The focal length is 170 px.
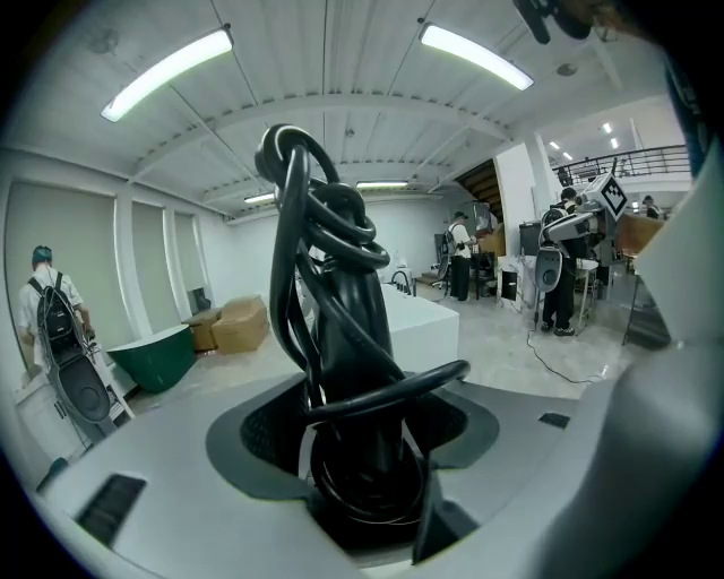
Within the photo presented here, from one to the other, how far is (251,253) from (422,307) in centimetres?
483.1

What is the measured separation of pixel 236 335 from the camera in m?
2.054

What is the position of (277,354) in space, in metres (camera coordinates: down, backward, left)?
(0.839, -2.022, 1.073)

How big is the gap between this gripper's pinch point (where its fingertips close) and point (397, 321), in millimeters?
1147

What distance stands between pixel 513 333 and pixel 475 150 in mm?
3416

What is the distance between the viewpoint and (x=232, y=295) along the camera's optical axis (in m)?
3.900

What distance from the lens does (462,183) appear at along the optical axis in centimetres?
384.9

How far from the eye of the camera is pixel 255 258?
4408mm

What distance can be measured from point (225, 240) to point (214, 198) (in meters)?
1.389

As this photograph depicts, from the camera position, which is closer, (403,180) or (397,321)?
(397,321)

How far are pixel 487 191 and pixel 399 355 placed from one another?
5088 millimetres

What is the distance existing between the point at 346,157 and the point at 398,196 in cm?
216.6

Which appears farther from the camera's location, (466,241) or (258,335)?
(466,241)

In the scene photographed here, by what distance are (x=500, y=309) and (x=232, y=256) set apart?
6.225m

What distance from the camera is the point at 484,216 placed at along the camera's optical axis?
3.461 metres

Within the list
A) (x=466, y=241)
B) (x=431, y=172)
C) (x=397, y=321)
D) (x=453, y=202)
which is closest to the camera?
(x=397, y=321)

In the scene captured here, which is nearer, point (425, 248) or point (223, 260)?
point (223, 260)

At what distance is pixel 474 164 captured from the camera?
106.54 inches

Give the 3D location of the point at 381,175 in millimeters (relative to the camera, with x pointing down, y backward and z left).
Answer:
(-2613, -3475, -484)

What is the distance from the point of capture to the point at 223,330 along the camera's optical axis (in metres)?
2.005

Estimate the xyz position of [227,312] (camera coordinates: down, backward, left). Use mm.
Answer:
(358, -2301, 2091)

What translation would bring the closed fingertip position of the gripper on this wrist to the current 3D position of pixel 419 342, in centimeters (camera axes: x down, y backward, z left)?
(30.7, -101.3, -39.6)

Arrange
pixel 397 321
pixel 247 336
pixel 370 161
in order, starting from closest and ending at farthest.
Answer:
pixel 397 321
pixel 247 336
pixel 370 161

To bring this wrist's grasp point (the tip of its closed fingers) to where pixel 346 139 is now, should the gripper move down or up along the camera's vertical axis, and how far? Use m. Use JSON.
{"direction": "up", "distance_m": 2.495}

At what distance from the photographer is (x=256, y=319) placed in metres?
2.328

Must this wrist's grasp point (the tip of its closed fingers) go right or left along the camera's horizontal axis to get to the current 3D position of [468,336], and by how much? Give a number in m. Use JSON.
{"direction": "right", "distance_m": 1.297}

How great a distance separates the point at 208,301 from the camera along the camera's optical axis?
2.994 metres
